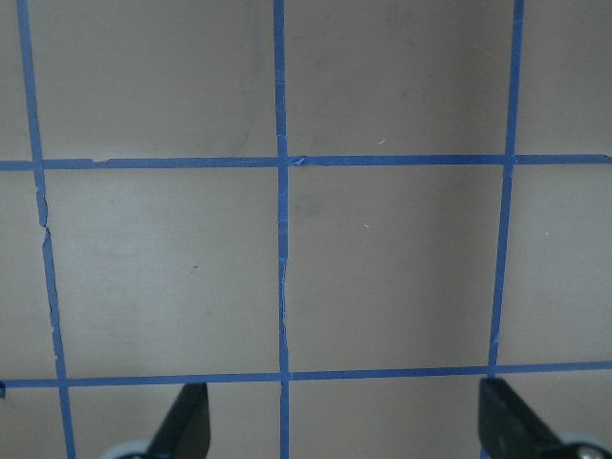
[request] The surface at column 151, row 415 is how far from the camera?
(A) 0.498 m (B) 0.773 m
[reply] (A)
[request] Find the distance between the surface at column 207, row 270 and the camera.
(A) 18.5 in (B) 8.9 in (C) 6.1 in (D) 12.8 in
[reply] (A)
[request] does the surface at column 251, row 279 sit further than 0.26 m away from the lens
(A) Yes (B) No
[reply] (A)
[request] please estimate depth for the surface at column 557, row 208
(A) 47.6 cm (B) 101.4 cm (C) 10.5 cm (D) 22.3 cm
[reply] (A)
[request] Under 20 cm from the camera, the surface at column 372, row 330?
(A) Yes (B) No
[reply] (B)
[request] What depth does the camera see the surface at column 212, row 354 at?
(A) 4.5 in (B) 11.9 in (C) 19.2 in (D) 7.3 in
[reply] (C)
